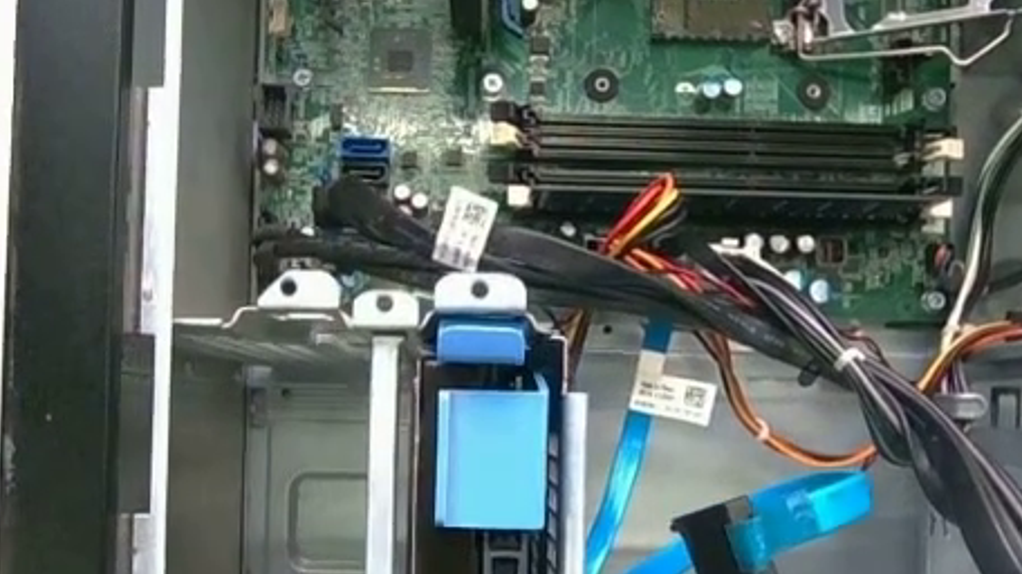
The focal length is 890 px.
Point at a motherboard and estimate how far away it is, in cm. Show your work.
Location: (541, 28)
Edges: (261, 82), (951, 82)
Apparent span = 951 − 261 = 690 px
Real span ≈ 24.4 cm
Distance from the camera = focal length × real span ÷ apparent span = 890 × 24.4 ÷ 690 = 31.5 cm
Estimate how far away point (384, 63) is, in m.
0.311
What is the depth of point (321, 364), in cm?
27.5
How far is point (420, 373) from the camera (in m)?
0.175
